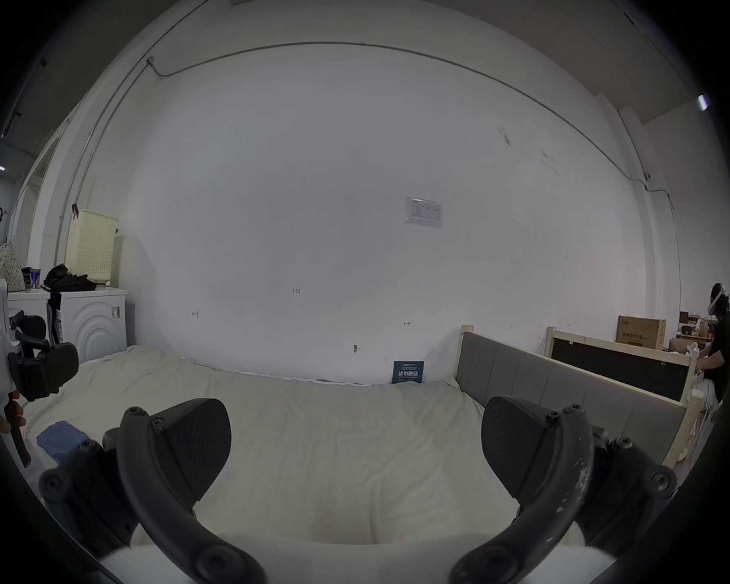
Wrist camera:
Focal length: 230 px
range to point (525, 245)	130 centimeters.
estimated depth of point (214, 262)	110 centimeters.
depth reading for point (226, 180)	110 centimeters.
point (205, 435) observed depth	6 centimeters.
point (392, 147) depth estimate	120 centimeters.
